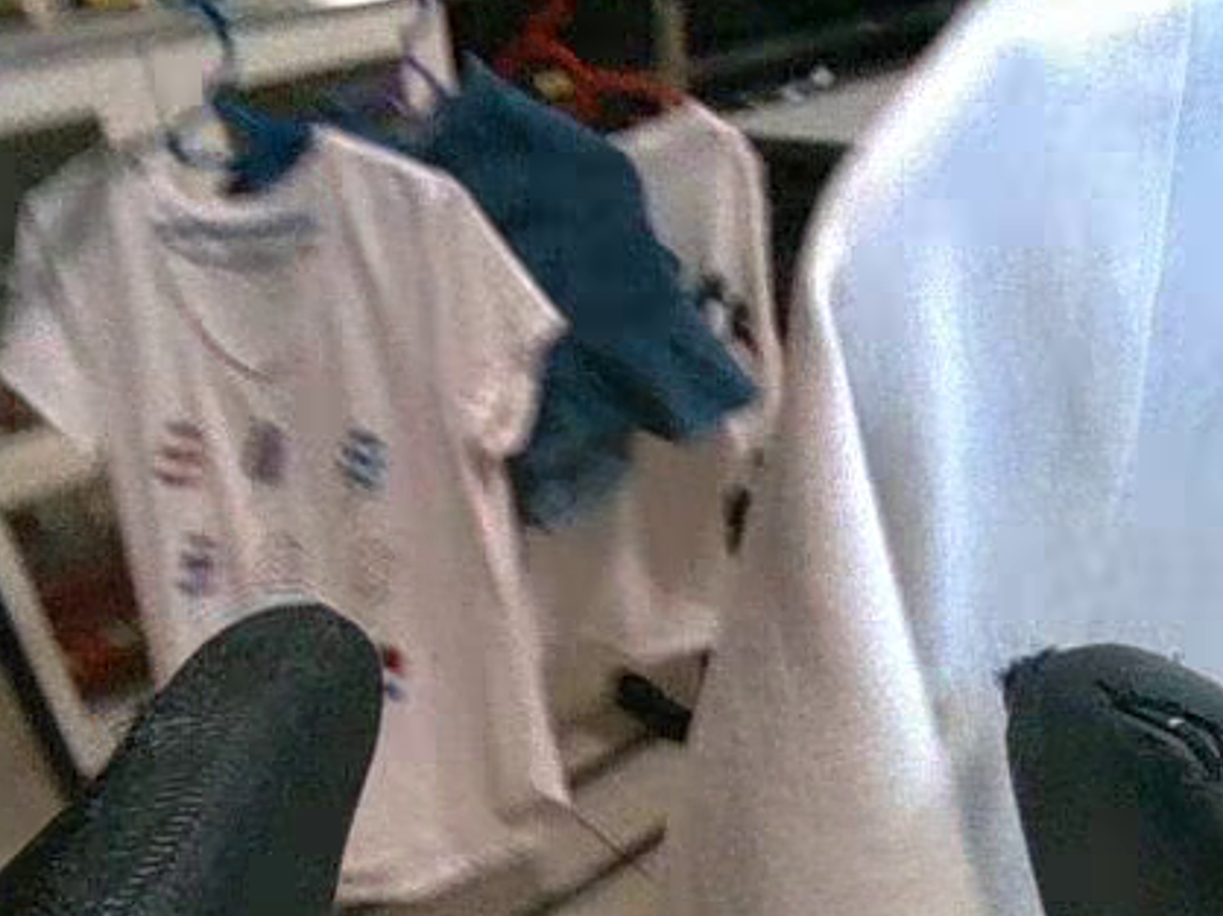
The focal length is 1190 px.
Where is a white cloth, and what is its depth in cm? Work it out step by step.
Position in the image: (299, 367)
Edge pixels: (193, 176), (528, 822)
Size in the image = √((528 - 193)² + (822 - 176)²) = 728 px
True size ≈ 58.7 cm
Distance = focal length × true size / size in the image = 1190 × 58.7 / 728 = 96.0 cm
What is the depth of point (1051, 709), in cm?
9.1
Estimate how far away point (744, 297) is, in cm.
103.3
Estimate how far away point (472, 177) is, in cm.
91.8
